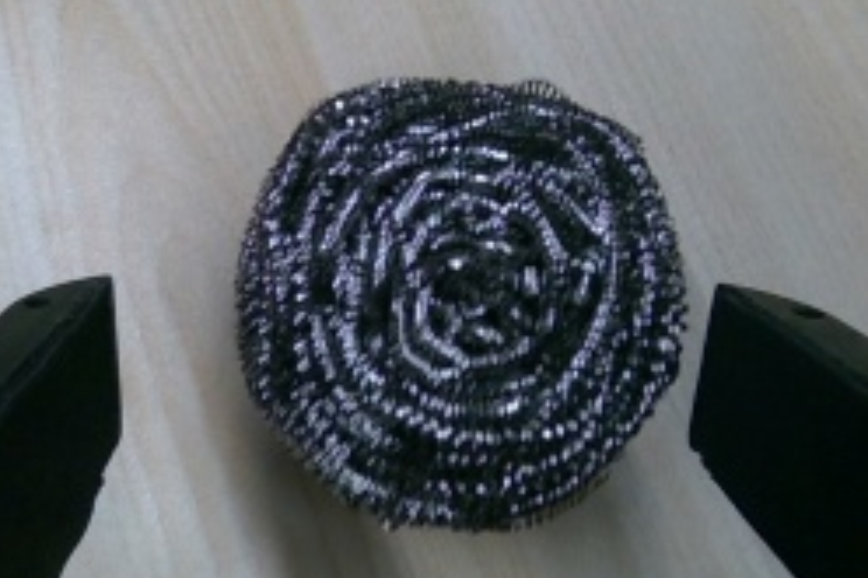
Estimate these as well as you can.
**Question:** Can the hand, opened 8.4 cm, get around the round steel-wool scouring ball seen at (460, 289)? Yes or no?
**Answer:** yes

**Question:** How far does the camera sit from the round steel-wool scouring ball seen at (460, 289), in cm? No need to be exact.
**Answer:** about 9 cm

